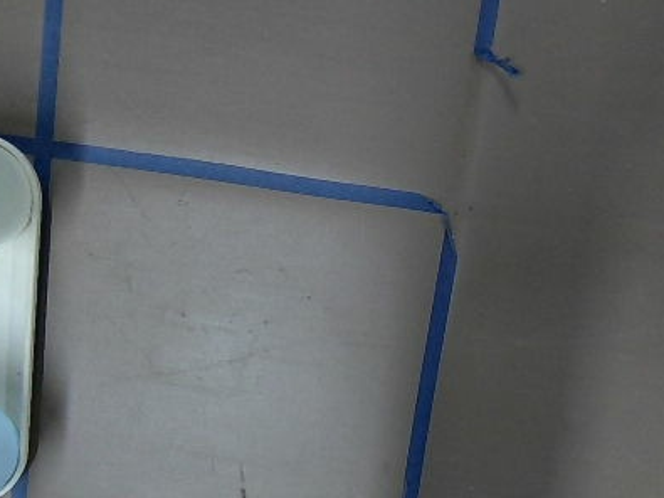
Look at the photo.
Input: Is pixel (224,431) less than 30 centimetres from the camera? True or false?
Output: false
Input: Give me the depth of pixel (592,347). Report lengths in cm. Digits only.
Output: 45.1
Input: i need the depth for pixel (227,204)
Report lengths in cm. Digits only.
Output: 45.9
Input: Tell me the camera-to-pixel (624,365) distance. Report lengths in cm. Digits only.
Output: 45.0
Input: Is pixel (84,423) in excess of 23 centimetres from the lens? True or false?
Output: true
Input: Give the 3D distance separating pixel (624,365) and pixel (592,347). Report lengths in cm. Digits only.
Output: 2.3
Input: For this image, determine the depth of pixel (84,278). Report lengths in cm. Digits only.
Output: 47.1
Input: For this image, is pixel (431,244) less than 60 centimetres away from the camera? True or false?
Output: true
